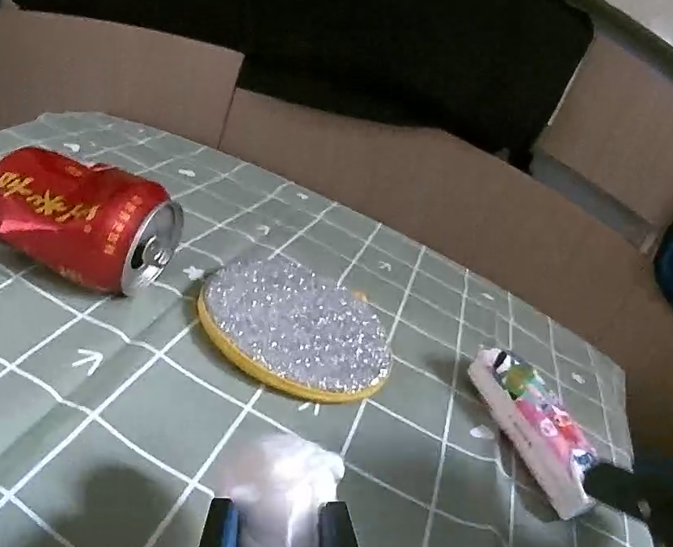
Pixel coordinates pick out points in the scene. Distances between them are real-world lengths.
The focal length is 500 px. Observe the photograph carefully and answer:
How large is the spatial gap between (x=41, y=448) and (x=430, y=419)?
189mm

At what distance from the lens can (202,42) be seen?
1.509 feet

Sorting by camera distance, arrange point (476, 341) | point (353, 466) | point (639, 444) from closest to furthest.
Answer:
point (353, 466) → point (476, 341) → point (639, 444)

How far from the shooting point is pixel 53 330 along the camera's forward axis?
19.5 centimetres

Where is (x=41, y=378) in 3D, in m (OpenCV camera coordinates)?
(-0.117, 0.037, 0.170)

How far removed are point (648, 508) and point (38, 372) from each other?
0.258 metres

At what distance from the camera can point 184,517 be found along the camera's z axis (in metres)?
0.147

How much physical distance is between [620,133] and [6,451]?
49.4 cm

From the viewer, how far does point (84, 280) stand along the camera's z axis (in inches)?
8.35

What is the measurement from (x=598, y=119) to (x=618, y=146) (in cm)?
3.1

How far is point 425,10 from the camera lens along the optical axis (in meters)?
0.389

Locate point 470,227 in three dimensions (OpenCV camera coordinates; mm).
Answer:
(128, -47, 467)

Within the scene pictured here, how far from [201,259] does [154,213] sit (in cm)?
7.6

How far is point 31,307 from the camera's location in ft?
0.663

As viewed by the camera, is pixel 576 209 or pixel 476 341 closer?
pixel 476 341

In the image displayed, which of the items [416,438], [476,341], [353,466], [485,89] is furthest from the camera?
[485,89]

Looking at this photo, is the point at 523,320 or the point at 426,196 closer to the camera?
the point at 523,320

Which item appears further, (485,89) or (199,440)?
(485,89)

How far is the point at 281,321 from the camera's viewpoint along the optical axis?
248 millimetres

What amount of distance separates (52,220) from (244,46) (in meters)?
0.317

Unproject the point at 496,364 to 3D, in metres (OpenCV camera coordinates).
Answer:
(0.096, 0.050, 0.283)

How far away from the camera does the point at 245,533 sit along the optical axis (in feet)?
0.320

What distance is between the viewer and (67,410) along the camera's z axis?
0.163m
